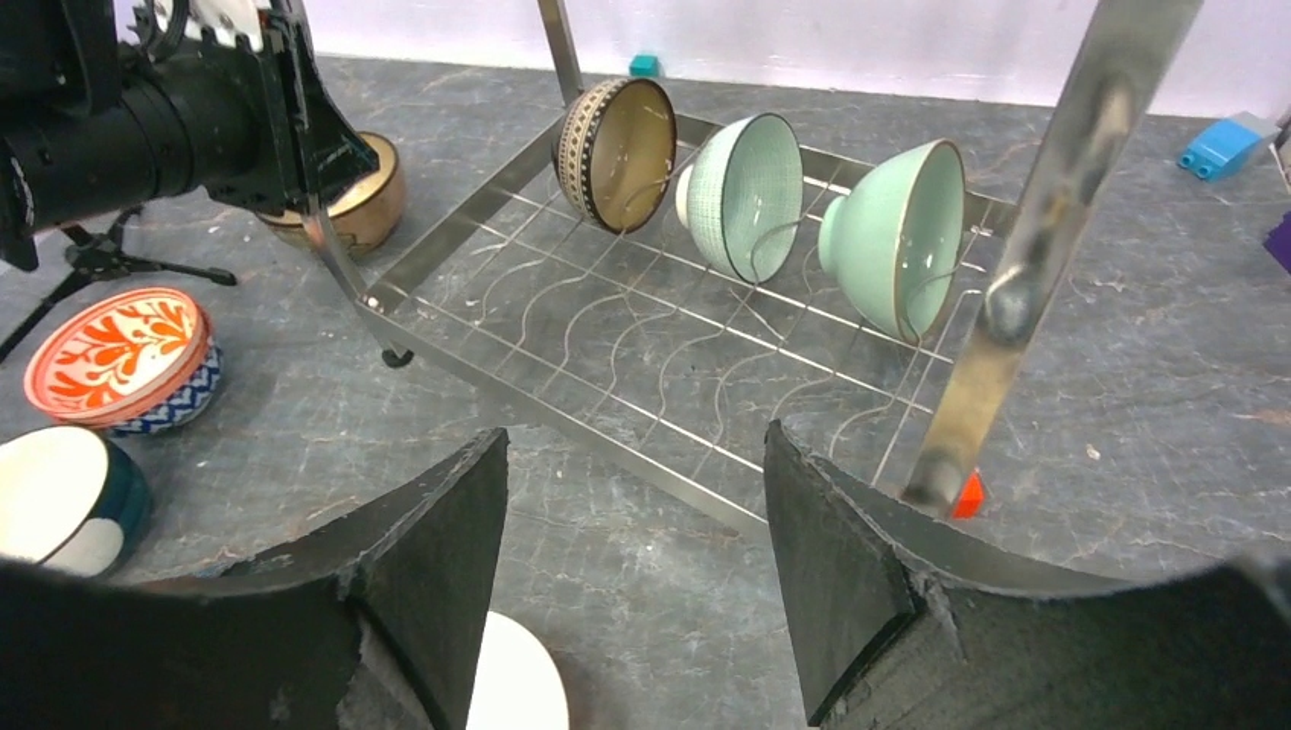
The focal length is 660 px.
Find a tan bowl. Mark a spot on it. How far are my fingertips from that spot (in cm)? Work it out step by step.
Where the fingertips would meet: pixel (635, 441), depth ≈ 15.0 cm
Tan bowl: pixel (615, 143), depth ≈ 47.2 cm
Forward = object depth - fingertip depth = 47.2 - 15.0 = 32.2 cm
Right of the fingertips ≈ -1.7 cm
Down from the fingertips ≈ -17.7 cm
Total distance = √(forward² + right² + down²) = √(32.2² + (-1.7)² + (-17.7)²) = 36.8 cm
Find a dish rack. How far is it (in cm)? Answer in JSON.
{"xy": [652, 356], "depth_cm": 48.3}
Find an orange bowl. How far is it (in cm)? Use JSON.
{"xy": [127, 342], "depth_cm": 50.1}
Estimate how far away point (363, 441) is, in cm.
46.8
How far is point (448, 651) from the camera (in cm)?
10.2
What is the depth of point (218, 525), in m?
0.441
